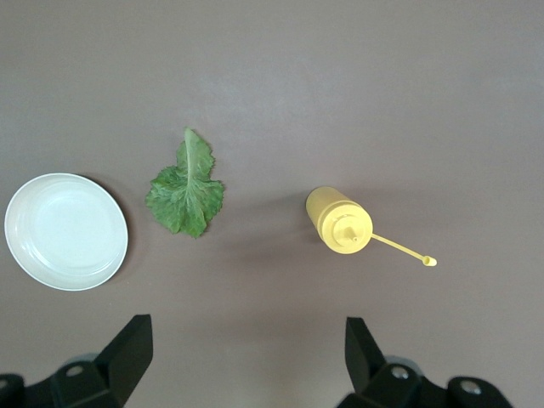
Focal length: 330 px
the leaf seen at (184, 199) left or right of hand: left
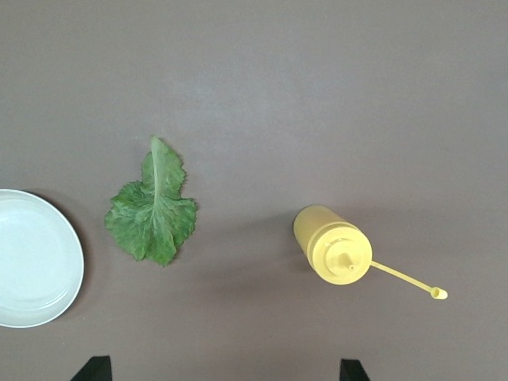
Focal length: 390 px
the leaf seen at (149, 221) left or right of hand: left
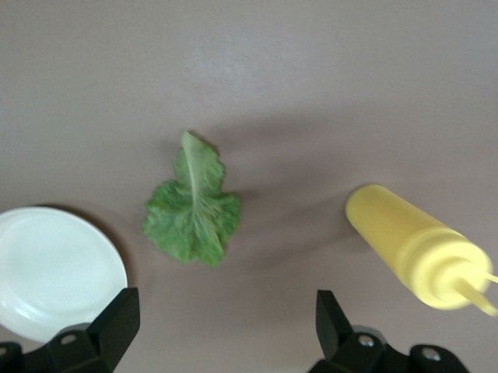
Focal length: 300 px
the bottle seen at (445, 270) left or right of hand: right
